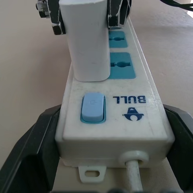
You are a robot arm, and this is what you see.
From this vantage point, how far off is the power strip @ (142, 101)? About 92 millimetres.
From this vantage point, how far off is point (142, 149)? About 78 millimetres.
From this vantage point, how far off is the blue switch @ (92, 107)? About 84 millimetres.
